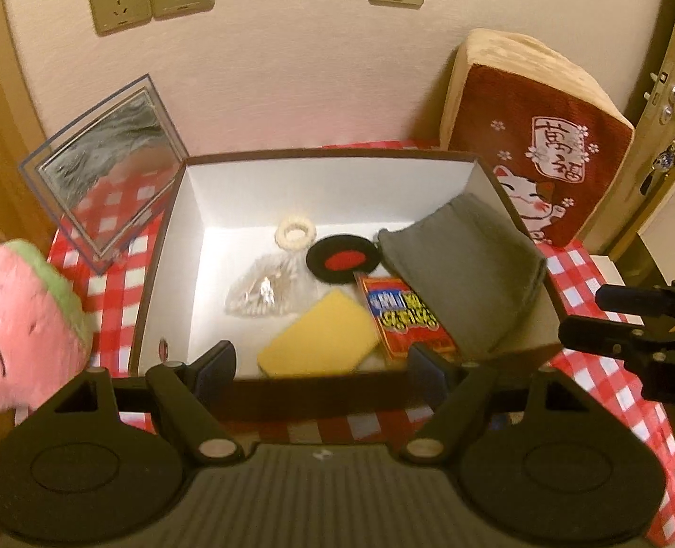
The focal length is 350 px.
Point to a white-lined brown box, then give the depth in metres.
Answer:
[190, 254], 0.362 metres

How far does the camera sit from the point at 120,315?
13.71 inches

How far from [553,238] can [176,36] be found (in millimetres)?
598

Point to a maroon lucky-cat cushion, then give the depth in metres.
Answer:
(541, 140), 0.346 metres

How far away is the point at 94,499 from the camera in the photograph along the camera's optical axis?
3.9 cm

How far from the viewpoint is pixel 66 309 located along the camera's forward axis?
0.837ft

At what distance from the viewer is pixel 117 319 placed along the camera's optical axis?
34.4cm

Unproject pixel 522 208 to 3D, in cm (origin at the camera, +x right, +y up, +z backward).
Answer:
(25.1, 8.6, -42.5)

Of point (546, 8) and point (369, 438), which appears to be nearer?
point (369, 438)

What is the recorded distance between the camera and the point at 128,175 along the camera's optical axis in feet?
1.257

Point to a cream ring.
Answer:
[295,234]

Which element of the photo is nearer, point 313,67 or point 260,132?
point 313,67

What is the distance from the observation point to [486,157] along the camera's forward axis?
0.392m

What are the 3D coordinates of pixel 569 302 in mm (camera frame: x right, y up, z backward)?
(312, -41, -401)

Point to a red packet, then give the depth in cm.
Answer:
[404,317], 34.6 cm

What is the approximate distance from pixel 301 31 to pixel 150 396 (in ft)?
1.599

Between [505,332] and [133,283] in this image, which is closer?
[505,332]

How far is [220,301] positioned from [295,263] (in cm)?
9.5

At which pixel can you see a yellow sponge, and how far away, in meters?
(318,336), 0.323 meters

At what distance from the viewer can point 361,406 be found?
0.924 feet

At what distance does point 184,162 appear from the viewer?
336 mm

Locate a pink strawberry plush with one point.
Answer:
(5, 325)

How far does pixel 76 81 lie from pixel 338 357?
0.514 meters
